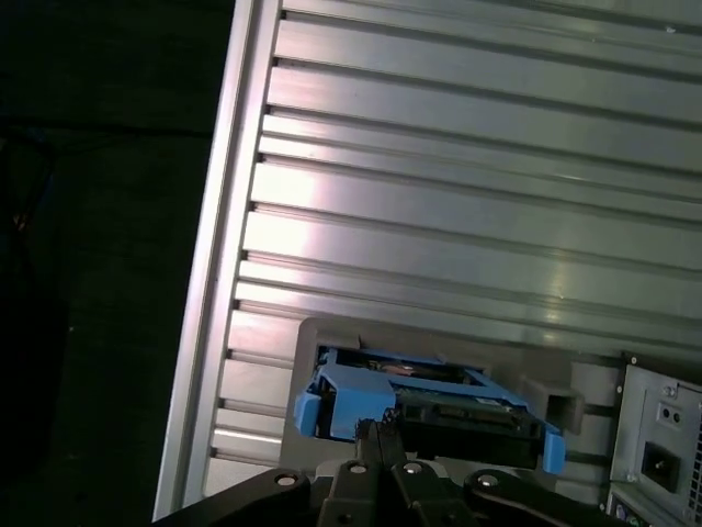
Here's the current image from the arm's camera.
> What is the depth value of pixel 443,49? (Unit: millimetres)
349 millimetres
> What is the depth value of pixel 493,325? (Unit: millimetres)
347 millimetres
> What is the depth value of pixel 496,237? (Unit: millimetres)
347 millimetres
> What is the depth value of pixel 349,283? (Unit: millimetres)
346 millimetres
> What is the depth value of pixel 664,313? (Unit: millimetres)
348 millimetres
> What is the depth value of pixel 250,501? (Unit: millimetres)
98 millimetres
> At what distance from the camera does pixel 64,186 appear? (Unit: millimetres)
1149 millimetres
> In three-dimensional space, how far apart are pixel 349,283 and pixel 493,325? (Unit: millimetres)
120 millimetres
